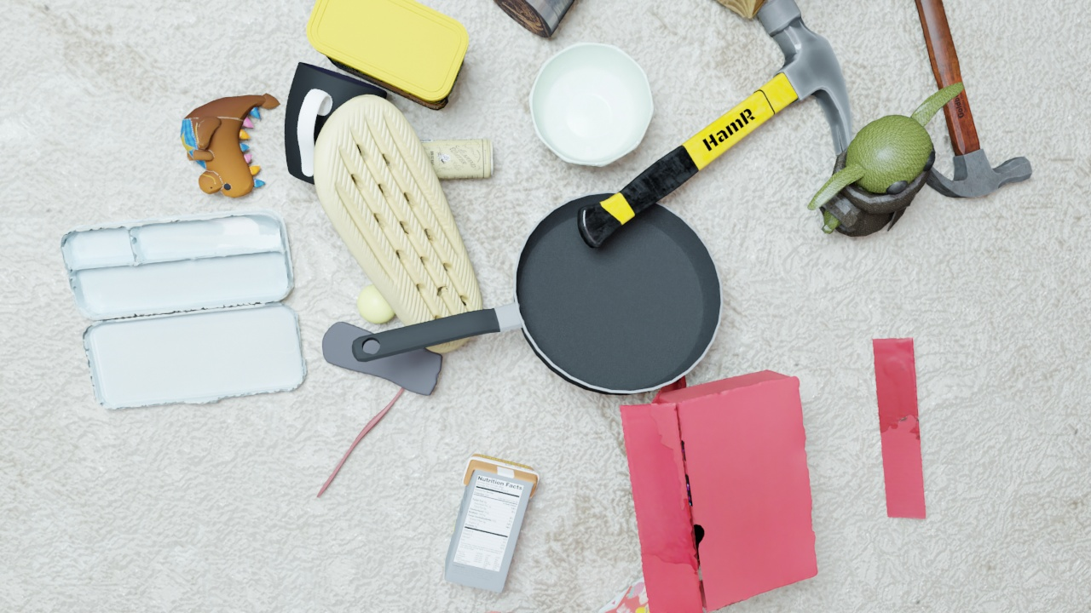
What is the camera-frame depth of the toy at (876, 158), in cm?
76.3
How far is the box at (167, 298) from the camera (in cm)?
76.5
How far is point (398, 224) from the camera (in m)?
0.700
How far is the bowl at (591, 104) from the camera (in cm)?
76.0
